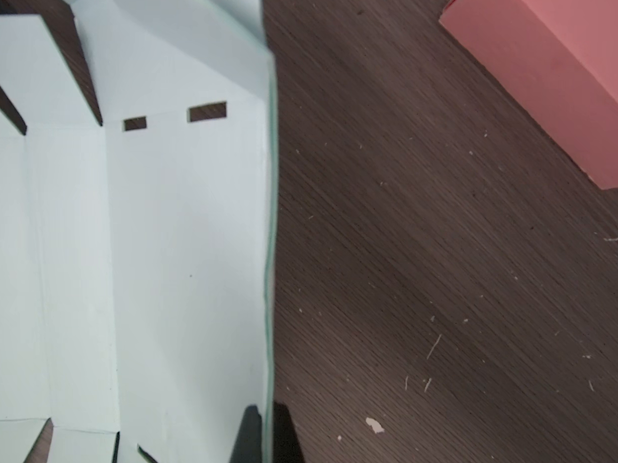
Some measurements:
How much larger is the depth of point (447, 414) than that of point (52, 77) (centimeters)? 8 centimetres
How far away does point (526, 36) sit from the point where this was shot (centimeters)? 19 centimetres
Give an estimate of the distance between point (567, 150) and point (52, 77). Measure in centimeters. 28 centimetres
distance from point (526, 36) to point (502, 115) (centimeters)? 4 centimetres
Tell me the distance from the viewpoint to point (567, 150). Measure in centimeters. 23 centimetres
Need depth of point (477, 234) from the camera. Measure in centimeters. 22 centimetres
